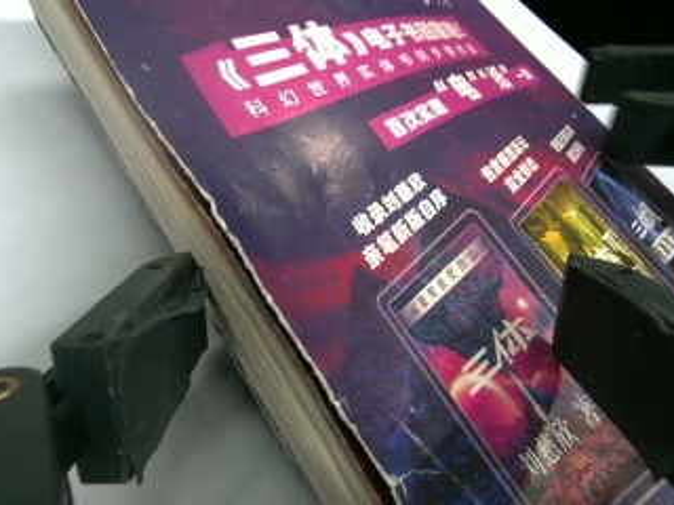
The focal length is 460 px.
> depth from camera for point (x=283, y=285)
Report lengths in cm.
7.9 cm
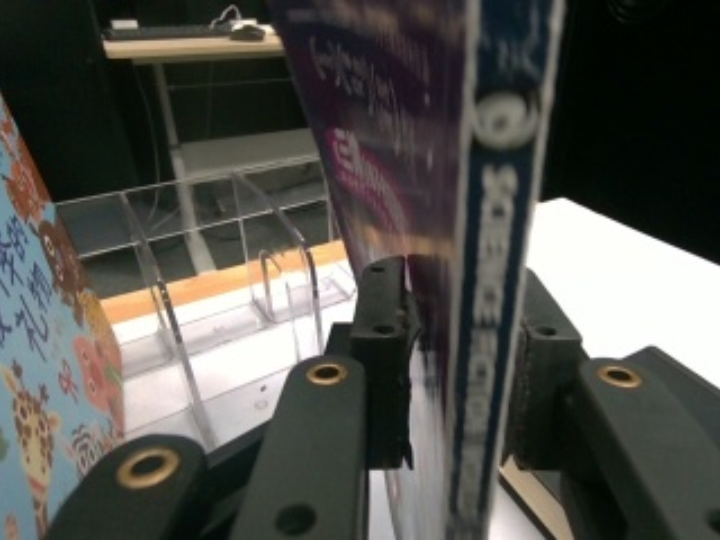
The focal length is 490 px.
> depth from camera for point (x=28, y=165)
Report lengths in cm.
29.7 cm
